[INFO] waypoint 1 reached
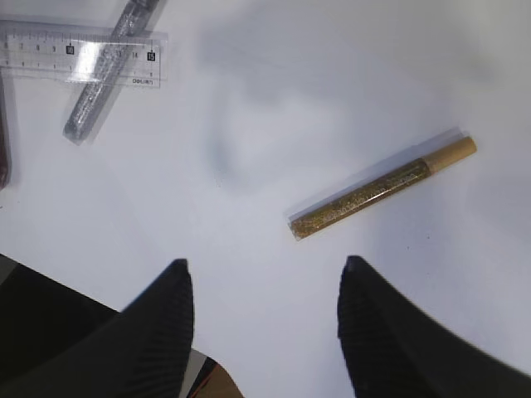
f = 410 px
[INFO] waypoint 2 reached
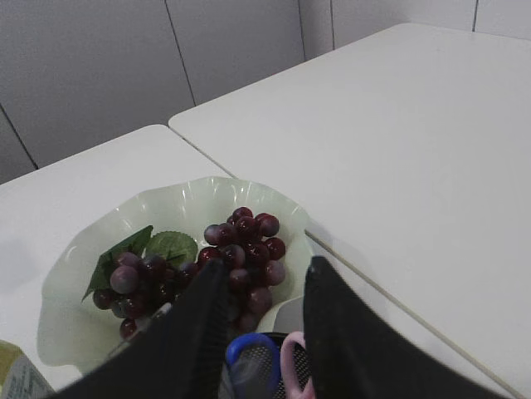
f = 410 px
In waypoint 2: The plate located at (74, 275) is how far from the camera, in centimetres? approximately 34.5 centimetres
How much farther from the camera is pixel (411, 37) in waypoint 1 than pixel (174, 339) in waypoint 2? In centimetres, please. 17.8 centimetres
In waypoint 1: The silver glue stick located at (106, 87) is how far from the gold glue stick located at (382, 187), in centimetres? approximately 18.9 centimetres
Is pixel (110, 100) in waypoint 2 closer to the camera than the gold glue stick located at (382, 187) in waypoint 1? no
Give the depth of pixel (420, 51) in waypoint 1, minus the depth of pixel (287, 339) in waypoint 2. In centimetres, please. 6.2 centimetres
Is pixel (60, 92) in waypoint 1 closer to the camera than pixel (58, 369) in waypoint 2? yes
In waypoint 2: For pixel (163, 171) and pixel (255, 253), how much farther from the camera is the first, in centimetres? approximately 23.8 centimetres
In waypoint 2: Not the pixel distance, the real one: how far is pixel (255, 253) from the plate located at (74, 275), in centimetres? approximately 15.7 centimetres
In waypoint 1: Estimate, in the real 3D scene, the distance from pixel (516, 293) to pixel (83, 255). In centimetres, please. approximately 31.0 centimetres
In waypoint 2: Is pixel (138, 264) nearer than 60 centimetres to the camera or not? yes
